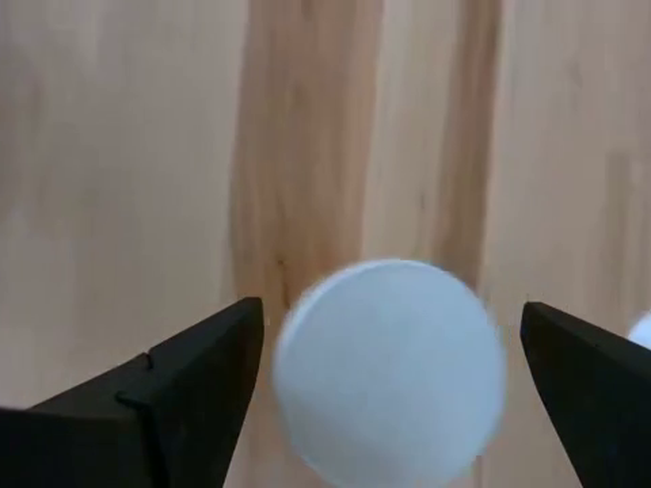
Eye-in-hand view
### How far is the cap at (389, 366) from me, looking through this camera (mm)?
80 mm from the camera.

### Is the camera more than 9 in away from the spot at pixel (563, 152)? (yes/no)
No.

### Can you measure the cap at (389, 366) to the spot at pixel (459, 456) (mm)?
Somewhere around 23 mm.

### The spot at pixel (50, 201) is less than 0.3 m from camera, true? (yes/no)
Yes.

